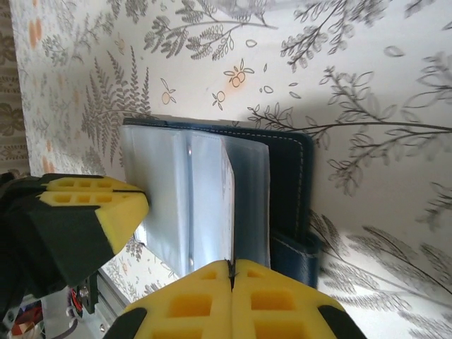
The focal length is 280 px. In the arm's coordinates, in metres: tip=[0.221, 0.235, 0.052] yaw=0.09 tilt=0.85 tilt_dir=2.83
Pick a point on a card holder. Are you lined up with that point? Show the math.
Card holder: pixel (295, 246)
Where the gripper would land if lowered straight down: (287, 245)
Gap right in the picture ~ 0.004 m
Gap up in the picture ~ 0.001 m
Picture right, in the arm's axes = (cos(yaw), sin(yaw)) = (cos(0.09), sin(0.09)) = (0.996, 0.090)
Picture up, in the arm's axes = (-sin(yaw), cos(yaw)) = (-0.090, 0.996)
Move = gap right * picture right + gap up * picture up = 0.004 * (0.996, 0.090) + 0.001 * (-0.090, 0.996) = (0.004, 0.001) m
Target = tip + move = (0.221, 0.235) + (0.004, 0.001) = (0.225, 0.236) m
Length of the move = sqrt(0.004**2 + 0.001**2) = 0.004 m
Lined up (within 0.02 m)? 0.004 < 0.02, so yes
